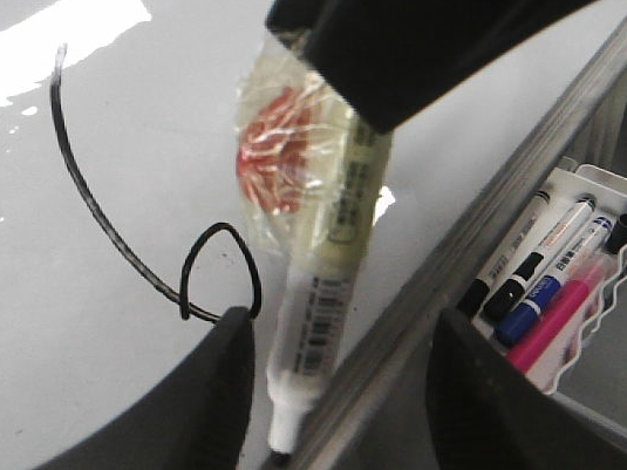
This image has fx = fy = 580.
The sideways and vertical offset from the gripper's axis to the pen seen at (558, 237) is 17.9cm right and 13.0cm down.
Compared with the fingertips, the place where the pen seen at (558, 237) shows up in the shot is higher.
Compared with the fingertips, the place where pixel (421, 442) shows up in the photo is lower.
